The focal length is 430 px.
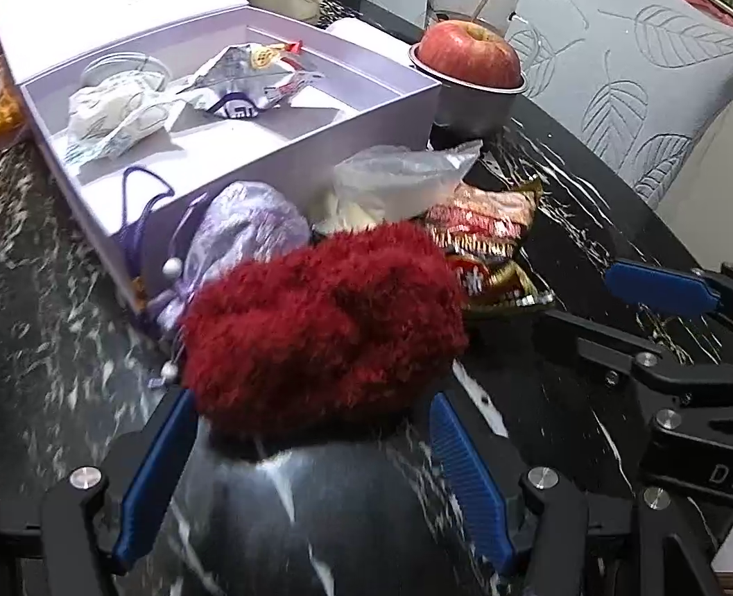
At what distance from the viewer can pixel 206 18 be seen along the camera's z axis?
297mm

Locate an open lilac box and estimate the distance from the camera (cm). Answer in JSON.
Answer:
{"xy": [288, 154], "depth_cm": 18.9}

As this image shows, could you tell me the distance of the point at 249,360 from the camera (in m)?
0.13

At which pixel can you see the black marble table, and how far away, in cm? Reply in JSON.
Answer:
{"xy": [312, 589], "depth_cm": 13.0}

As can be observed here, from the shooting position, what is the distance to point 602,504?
0.07m

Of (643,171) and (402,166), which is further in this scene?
(643,171)

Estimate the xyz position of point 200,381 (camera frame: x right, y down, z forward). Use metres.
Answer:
(-0.053, 0.028, 0.129)

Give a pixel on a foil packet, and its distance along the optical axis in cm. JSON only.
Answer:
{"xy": [241, 89], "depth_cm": 27.1}

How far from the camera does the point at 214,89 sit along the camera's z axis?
0.867 ft

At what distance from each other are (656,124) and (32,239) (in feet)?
1.96

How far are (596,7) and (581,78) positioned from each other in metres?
0.11

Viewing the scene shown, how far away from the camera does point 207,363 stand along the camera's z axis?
13.0 cm

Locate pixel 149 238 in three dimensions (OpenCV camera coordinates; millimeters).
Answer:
(-86, -23, 152)

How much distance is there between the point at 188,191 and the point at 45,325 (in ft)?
0.36

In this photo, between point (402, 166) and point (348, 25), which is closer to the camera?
point (402, 166)

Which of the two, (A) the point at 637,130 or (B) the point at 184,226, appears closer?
(B) the point at 184,226

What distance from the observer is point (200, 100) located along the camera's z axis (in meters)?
0.26

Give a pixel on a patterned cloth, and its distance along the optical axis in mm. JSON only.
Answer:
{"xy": [116, 117], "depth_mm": 221}

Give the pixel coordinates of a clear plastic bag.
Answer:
[395, 180]

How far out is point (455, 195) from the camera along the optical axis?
18.9 centimetres

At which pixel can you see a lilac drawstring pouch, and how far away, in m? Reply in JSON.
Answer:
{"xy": [241, 228], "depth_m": 0.165}

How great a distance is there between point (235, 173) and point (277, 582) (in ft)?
0.55

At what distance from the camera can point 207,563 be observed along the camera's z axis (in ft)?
0.42
